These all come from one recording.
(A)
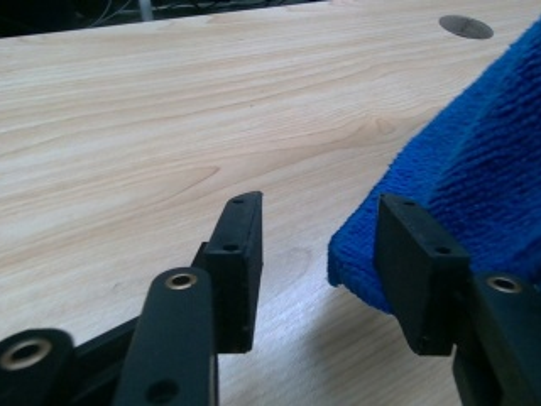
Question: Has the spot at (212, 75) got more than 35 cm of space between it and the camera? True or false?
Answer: false

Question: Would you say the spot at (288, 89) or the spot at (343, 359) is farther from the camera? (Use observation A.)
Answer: spot at (288, 89)

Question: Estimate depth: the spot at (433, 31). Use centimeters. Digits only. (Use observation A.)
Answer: 31.6

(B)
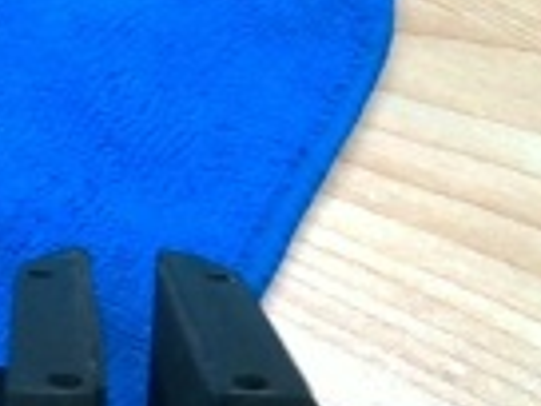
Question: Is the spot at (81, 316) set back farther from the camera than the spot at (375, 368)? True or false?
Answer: false

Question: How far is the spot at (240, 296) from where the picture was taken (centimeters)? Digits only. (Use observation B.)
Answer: 9.3

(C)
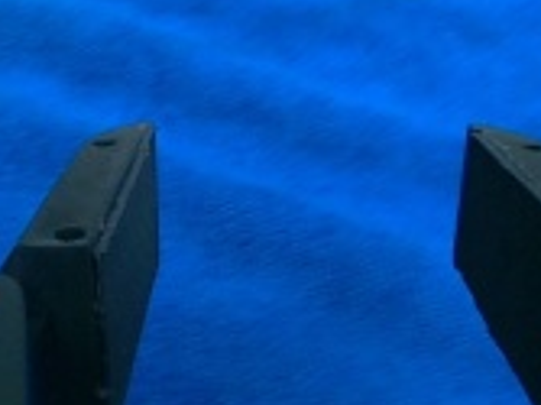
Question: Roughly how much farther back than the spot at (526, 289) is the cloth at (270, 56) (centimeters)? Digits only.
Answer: 12.1

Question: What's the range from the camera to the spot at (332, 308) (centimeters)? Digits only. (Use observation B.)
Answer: 14.4

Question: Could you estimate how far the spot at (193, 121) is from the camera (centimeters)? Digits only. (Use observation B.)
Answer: 15.7

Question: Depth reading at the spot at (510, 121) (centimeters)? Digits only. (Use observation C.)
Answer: 20.4

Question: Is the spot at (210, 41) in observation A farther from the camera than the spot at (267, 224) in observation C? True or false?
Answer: true

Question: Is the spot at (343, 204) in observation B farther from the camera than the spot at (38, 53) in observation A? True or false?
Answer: false

